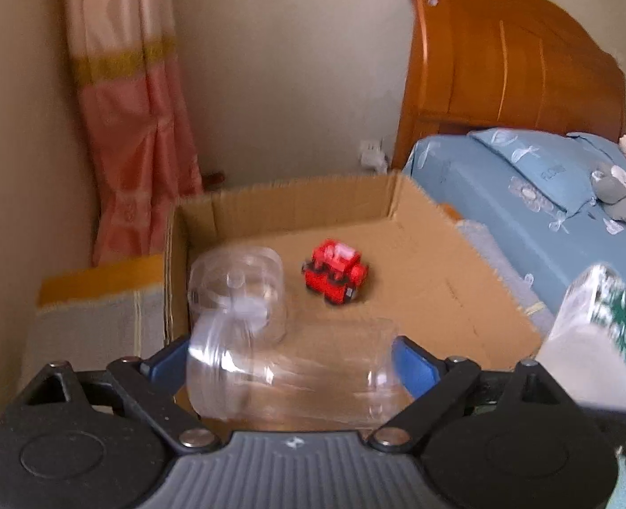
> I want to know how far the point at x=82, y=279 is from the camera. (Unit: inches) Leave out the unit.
11.7
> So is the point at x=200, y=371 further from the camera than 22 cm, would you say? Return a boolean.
false
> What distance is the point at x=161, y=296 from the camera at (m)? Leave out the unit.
0.293
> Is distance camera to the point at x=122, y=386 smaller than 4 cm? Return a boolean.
false
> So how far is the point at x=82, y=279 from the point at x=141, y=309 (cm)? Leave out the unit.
9.4
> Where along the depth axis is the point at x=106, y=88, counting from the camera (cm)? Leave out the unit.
47.4
